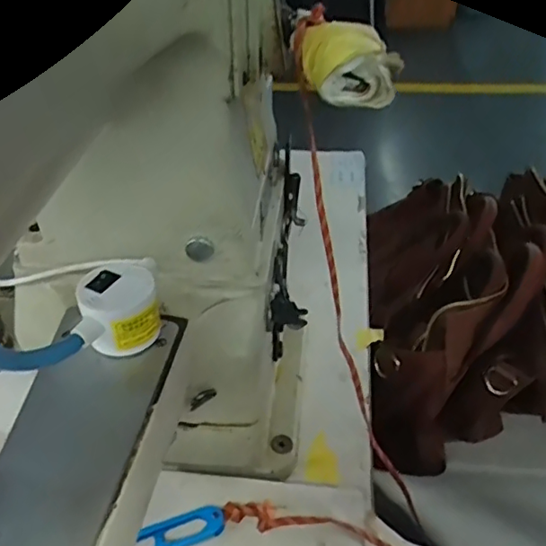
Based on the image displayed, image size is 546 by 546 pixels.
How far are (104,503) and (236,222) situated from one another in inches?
5.69

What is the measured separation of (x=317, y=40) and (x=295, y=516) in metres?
0.27

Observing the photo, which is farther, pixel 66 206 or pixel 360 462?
pixel 360 462

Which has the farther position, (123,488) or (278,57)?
(278,57)

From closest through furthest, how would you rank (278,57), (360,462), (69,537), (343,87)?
1. (69,537)
2. (343,87)
3. (278,57)
4. (360,462)

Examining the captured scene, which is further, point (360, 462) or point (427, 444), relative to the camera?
point (427, 444)

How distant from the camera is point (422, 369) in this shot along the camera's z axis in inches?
20.63

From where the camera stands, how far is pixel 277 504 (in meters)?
0.36

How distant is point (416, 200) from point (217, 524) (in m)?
0.54

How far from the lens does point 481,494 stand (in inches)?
26.30

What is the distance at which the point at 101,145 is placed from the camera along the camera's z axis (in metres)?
0.29

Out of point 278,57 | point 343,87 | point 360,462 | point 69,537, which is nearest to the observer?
point 69,537

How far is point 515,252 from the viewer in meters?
0.57

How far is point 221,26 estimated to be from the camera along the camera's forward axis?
9.37 inches

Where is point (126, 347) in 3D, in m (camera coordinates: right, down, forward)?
(-0.070, 0.036, 0.279)

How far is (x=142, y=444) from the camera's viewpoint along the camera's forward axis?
253 millimetres

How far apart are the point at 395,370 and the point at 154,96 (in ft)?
1.16

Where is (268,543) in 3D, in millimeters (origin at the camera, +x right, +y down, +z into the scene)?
(-2, 159, 343)

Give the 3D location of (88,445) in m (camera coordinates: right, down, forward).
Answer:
(-0.077, 0.072, 0.243)

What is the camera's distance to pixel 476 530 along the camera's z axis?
703 millimetres

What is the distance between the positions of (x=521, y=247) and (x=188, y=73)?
42.3 cm

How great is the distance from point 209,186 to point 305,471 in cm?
22.5

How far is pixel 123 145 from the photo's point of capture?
282mm
